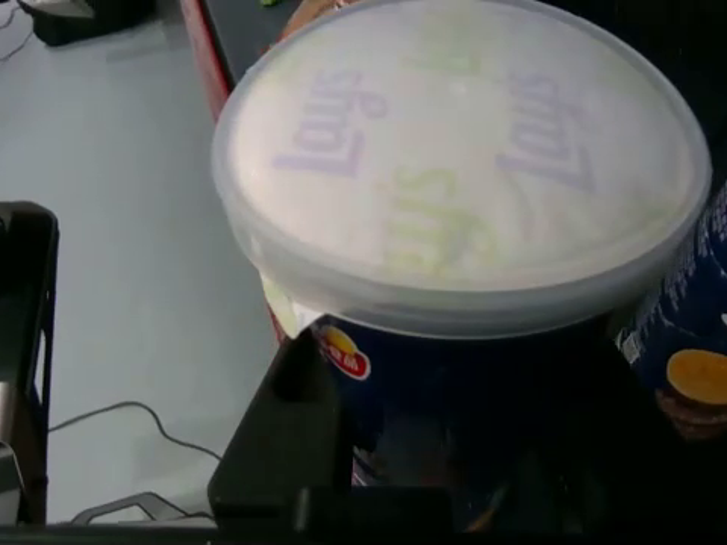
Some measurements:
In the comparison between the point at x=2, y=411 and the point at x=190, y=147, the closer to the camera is the point at x=2, y=411.
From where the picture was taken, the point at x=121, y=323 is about 1.51m away.
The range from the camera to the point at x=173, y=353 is 1.43m.
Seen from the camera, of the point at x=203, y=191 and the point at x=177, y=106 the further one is the point at x=177, y=106.
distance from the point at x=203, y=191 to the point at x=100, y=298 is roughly 0.48m
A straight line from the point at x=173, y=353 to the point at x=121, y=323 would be 0.21m long.
